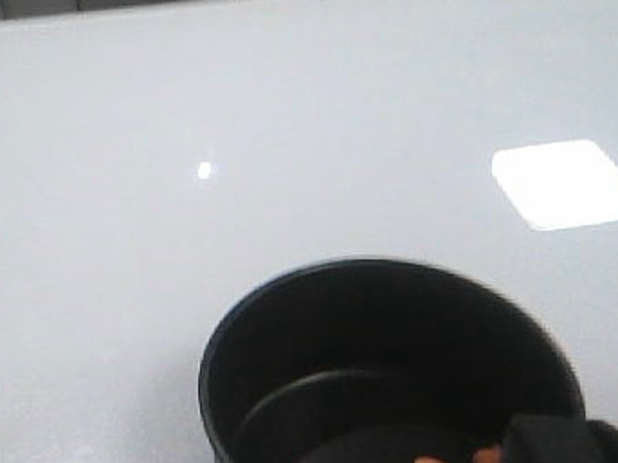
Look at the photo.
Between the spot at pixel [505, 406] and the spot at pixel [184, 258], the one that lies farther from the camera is the spot at pixel [184, 258].
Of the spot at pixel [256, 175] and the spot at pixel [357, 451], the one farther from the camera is the spot at pixel [256, 175].
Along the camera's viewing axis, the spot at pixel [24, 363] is 0.509 meters out.
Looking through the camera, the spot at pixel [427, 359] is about 0.477 meters away.
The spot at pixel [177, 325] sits 0.536 meters from the camera.
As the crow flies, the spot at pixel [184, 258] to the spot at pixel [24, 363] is 0.128 meters.
